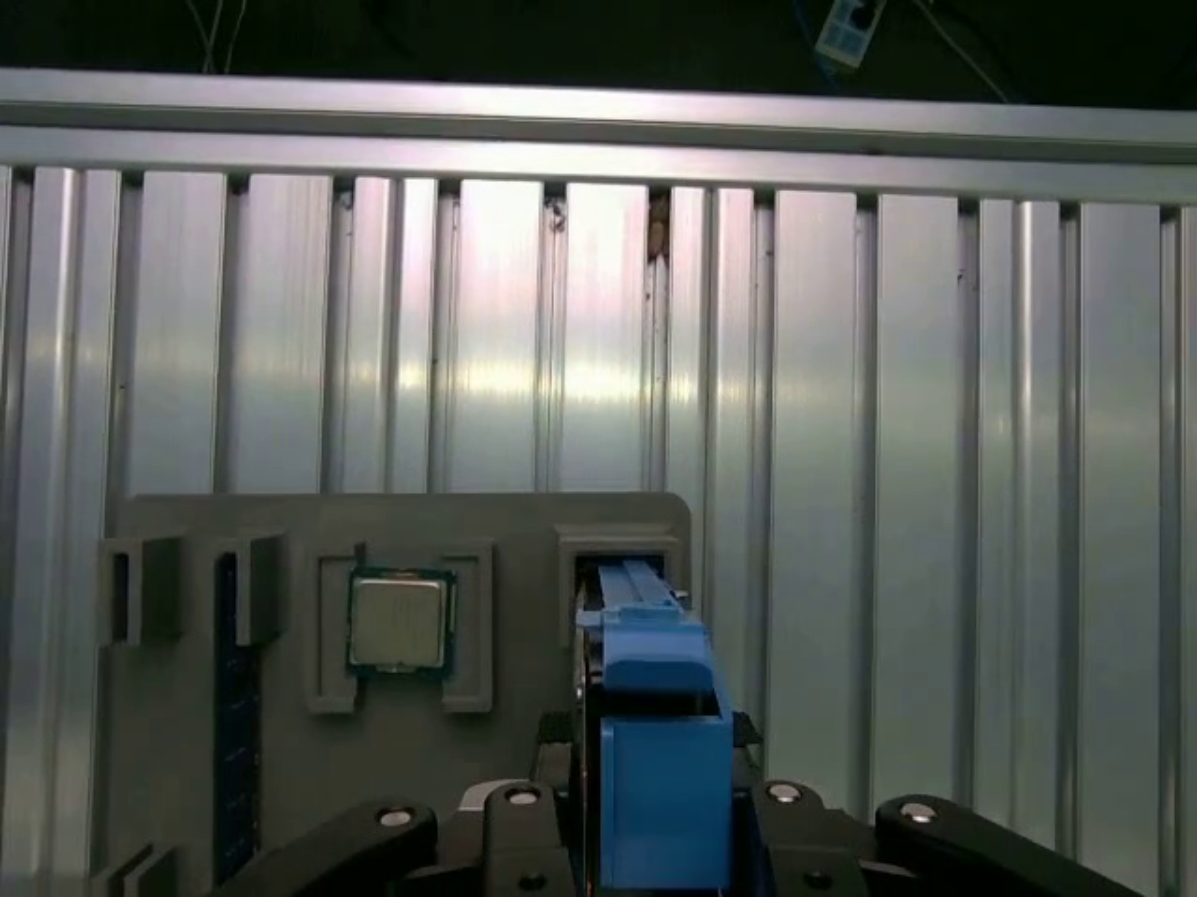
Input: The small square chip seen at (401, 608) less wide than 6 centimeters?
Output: Yep
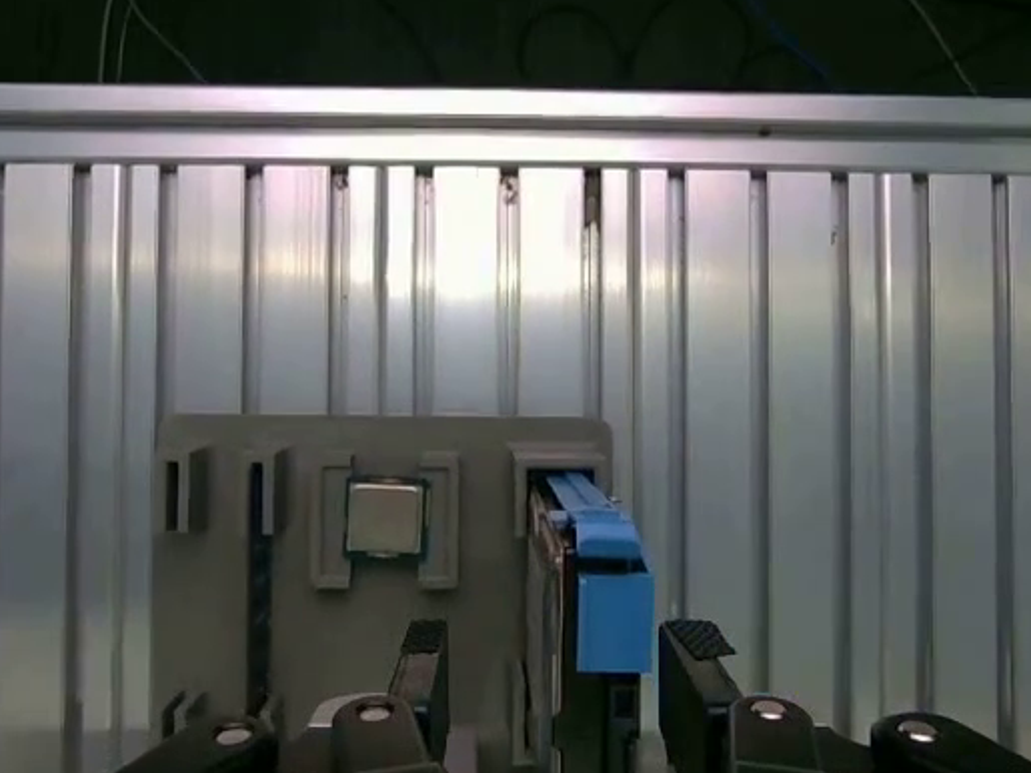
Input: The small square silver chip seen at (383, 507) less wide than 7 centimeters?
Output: Yep
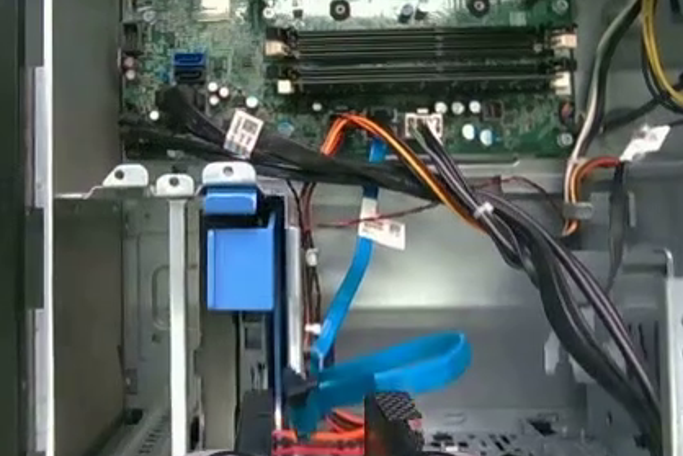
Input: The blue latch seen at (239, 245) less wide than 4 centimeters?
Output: Yep
